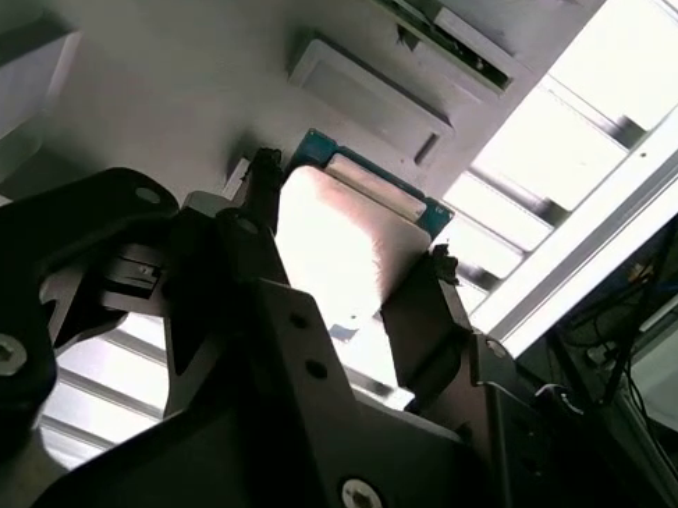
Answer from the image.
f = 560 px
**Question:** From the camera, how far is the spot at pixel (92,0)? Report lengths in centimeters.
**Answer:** 17.7 cm

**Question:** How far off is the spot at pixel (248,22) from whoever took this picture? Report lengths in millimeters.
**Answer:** 182 mm

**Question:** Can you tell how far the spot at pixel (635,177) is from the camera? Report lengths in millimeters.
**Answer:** 224 mm

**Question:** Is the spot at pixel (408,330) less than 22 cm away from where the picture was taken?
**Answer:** Yep

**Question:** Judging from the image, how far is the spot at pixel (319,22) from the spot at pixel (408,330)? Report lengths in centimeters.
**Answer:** 10.6 cm

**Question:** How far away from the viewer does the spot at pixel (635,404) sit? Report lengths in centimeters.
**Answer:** 106.9 cm

